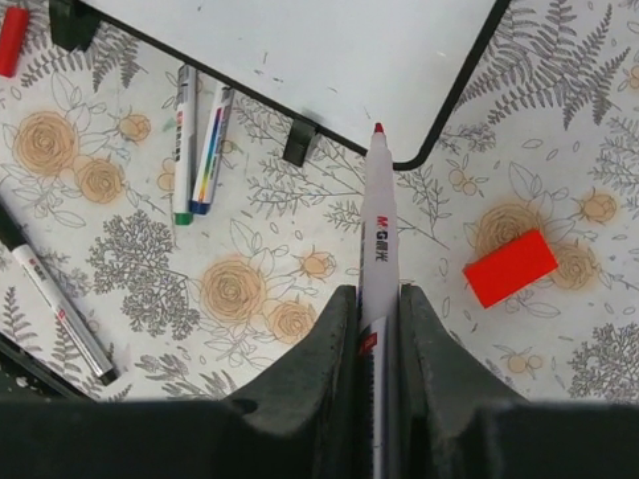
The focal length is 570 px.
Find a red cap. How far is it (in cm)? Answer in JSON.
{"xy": [12, 33], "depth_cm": 33.9}
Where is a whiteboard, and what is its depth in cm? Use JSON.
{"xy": [328, 1], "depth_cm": 26.3}
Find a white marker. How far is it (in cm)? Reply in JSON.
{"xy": [188, 74], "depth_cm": 33.8}
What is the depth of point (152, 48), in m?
0.346
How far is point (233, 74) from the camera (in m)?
0.318
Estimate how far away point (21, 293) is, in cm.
35.4
